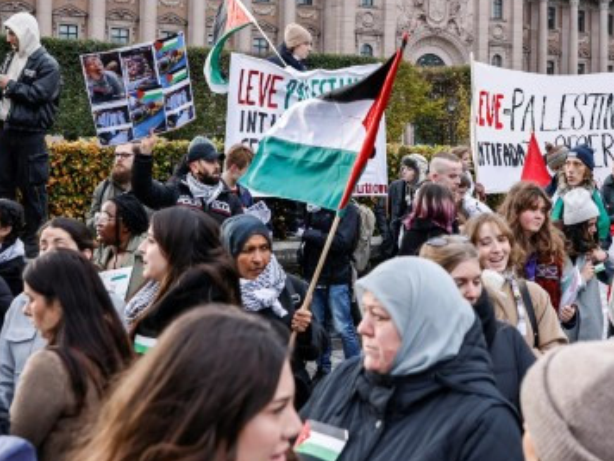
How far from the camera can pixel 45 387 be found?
3.33m

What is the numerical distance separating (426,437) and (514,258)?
3.05 metres

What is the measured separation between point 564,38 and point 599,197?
60867 millimetres

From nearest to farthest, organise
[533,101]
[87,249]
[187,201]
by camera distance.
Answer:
[87,249] < [187,201] < [533,101]

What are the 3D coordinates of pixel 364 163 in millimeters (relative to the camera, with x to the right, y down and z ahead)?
(354, -411, 5553)

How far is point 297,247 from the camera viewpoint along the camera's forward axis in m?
10.0

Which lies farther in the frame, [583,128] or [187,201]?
[583,128]

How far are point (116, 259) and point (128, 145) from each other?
2466mm

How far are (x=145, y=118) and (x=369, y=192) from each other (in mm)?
2732

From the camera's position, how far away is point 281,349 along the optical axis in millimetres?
2097

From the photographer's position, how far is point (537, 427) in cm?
225

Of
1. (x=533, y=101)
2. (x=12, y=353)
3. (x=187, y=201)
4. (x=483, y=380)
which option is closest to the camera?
(x=483, y=380)

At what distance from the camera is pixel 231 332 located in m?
2.03

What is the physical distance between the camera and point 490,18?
196 feet

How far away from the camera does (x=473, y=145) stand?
1053cm

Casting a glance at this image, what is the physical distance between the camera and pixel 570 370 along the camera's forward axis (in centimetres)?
223

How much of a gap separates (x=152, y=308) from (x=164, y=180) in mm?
7676

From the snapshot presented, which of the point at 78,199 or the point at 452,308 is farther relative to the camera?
the point at 78,199

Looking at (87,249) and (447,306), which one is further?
(87,249)

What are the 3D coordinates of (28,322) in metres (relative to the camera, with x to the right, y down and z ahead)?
(-1.34, 0.43, 4.70)

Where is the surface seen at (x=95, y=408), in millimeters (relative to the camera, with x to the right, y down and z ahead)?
(-720, 607, 3348)

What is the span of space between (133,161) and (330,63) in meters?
31.9

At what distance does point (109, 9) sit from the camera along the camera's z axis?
53.1 metres
